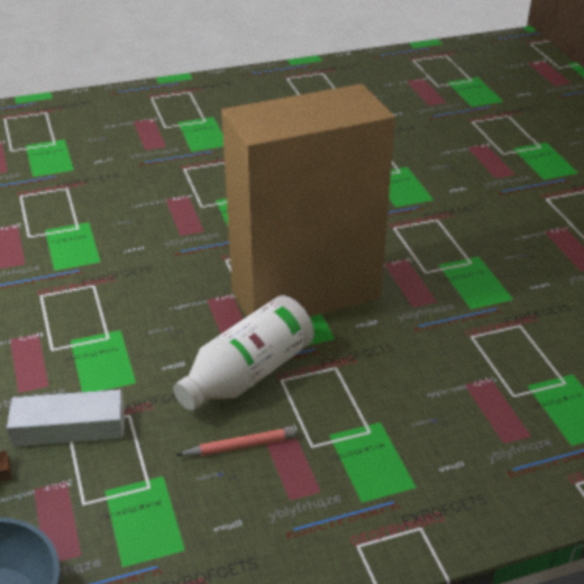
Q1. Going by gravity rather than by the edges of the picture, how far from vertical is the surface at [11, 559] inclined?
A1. 49°

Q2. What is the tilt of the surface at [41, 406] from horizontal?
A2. 0°

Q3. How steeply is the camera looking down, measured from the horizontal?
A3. 39°

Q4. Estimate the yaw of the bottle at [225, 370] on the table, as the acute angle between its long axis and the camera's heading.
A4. 43°

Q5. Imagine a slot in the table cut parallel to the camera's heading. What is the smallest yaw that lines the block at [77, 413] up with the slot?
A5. 84°

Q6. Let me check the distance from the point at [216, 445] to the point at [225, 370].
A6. 0.07 m

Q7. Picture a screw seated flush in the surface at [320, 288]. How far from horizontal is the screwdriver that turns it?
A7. 0°

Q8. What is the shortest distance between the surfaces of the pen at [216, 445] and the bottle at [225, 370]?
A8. 0.04 m

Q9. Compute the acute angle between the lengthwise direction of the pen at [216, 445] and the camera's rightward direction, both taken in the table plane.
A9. 14°

